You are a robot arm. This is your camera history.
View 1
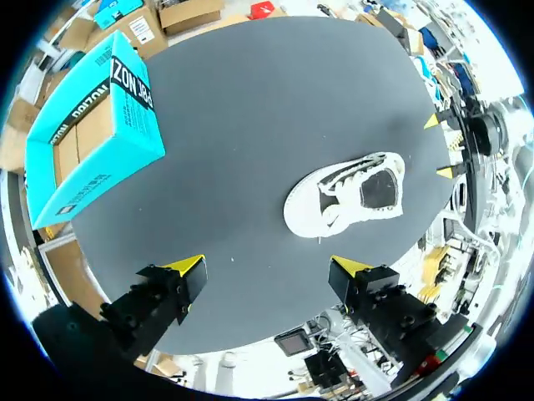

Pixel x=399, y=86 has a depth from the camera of 33 cm.
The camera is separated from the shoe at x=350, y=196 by 22 cm.
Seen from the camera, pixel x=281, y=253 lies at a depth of 30 cm.
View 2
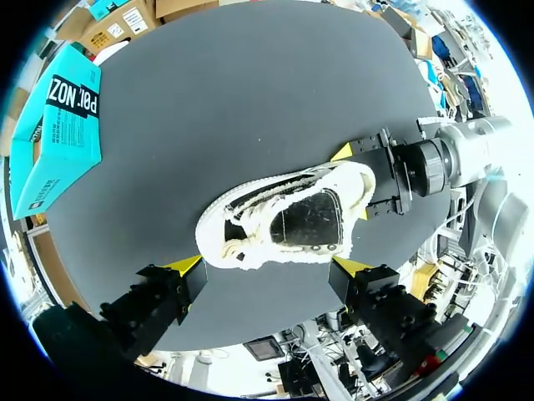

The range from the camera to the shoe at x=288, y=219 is 17 cm.
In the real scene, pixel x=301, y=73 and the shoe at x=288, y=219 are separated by 24 cm, point to point.
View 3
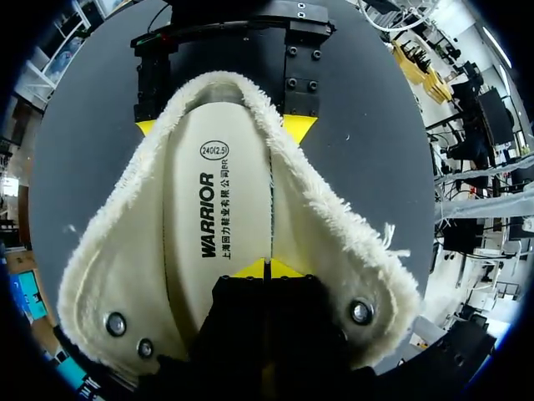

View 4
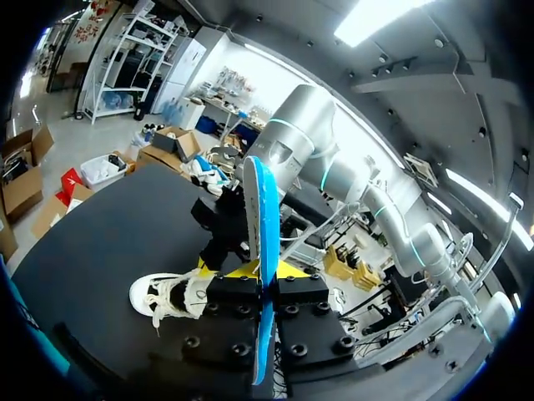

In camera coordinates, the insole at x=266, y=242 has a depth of 9 cm.
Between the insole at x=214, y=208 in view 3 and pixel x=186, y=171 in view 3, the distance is 3 cm.
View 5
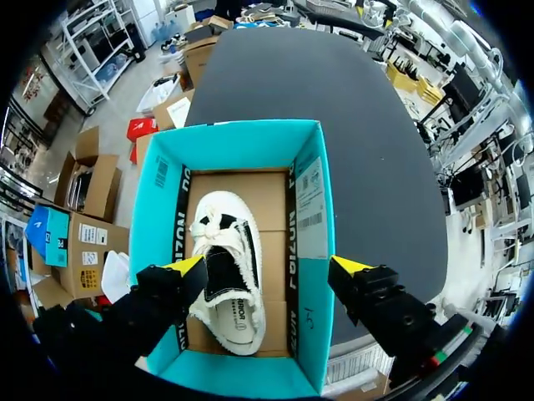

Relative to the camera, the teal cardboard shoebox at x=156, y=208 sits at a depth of 20 cm.
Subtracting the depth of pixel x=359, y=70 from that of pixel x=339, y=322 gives -21 cm.
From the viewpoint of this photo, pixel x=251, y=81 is 41 cm away.
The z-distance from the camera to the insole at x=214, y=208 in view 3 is 10 cm.
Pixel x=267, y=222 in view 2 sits 17 cm from the camera.
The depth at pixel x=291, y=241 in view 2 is 18 cm.
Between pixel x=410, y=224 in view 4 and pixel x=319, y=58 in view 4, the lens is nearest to pixel x=319, y=58 in view 4.
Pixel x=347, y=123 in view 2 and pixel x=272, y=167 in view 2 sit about 15 cm from each other.
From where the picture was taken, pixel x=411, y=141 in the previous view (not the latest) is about 395 cm away.
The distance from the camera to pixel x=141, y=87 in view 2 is 20 cm.
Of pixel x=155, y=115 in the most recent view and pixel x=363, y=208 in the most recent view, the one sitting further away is pixel x=155, y=115 in the most recent view.
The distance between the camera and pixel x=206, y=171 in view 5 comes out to 30 cm.
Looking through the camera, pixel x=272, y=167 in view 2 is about 25 cm away.
